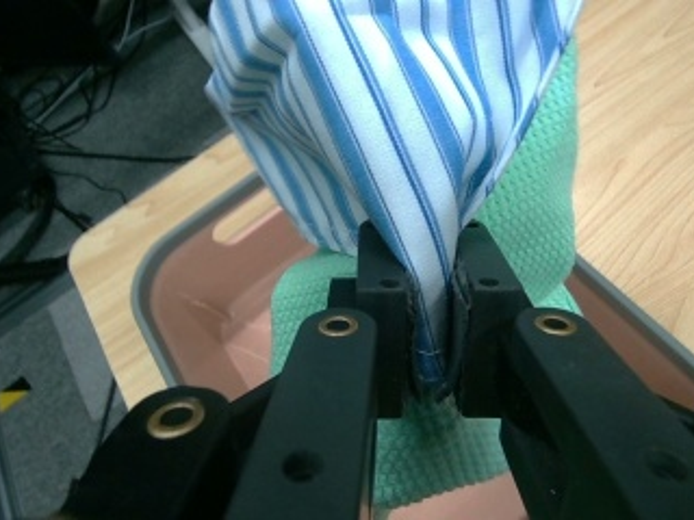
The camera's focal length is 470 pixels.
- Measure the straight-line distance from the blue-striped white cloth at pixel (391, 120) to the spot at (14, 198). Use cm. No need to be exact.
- about 165 centimeters
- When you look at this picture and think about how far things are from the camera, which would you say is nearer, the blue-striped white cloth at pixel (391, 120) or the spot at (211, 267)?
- the blue-striped white cloth at pixel (391, 120)
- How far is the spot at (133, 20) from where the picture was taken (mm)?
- about 1746 millimeters
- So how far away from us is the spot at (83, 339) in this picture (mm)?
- about 1233 millimeters
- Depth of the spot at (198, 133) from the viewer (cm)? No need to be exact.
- about 141 centimeters
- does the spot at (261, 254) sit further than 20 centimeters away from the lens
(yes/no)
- yes
